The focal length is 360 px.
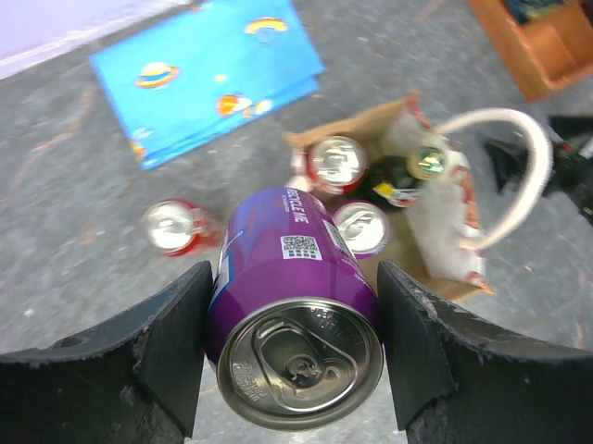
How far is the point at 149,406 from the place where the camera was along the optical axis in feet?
0.260

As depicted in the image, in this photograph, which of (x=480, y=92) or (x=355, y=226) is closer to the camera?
(x=355, y=226)

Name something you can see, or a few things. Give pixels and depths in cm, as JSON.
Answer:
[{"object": "loose red can", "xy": [171, 227], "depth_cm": 38.2}, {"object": "purple can", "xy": [295, 314], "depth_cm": 10.8}, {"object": "bag", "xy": [357, 125], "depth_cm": 36.8}, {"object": "green bottle", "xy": [406, 176], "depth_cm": 34.8}]

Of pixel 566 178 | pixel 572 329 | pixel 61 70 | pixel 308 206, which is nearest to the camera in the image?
pixel 308 206

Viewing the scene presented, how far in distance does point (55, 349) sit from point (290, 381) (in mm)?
68

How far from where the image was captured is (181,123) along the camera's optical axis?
1.625ft

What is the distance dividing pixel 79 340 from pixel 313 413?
7.7cm

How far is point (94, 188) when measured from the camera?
1.645 feet

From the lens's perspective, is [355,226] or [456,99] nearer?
[355,226]

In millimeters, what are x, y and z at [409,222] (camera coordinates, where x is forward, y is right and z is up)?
(486, 144, -2)

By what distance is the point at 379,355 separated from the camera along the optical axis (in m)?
0.116

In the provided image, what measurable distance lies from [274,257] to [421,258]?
39.8 cm

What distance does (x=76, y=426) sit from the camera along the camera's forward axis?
5.8cm

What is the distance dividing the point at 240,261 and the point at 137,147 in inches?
16.83

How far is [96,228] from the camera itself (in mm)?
497

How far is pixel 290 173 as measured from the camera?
1.641ft

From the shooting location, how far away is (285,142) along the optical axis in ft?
1.654

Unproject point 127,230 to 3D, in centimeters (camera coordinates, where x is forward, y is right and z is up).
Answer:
(49.7, -24.1, -1.3)
